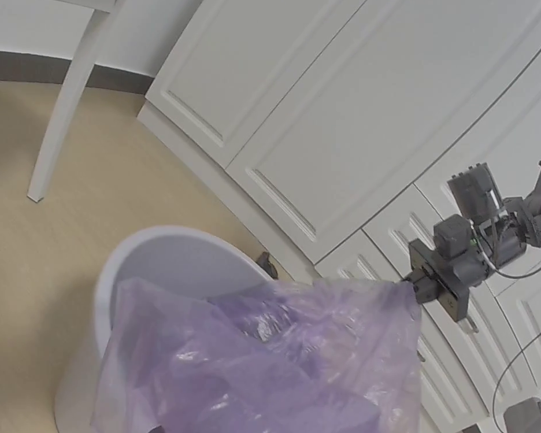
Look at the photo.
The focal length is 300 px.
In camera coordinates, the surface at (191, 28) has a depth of 88.4 centimetres.
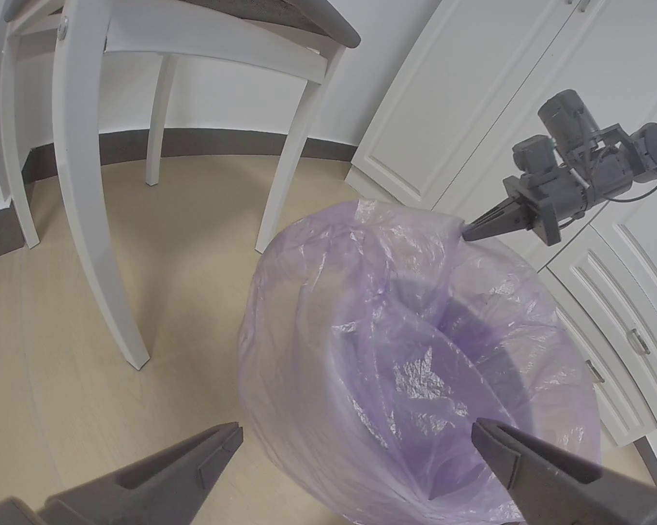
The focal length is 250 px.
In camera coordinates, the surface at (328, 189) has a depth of 94.8 centimetres.
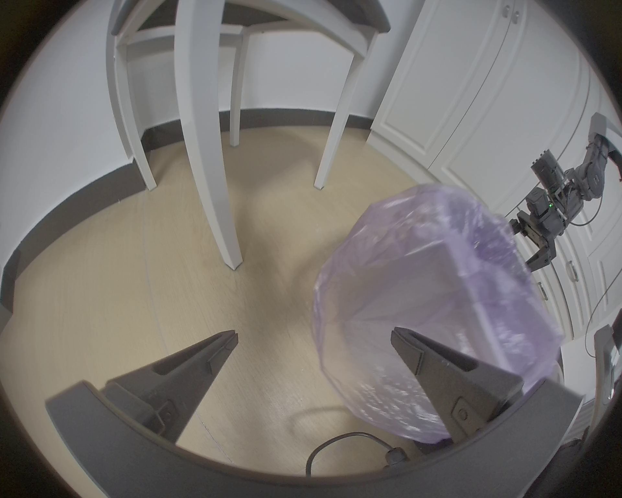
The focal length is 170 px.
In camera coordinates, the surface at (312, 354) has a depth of 25.2 centimetres.
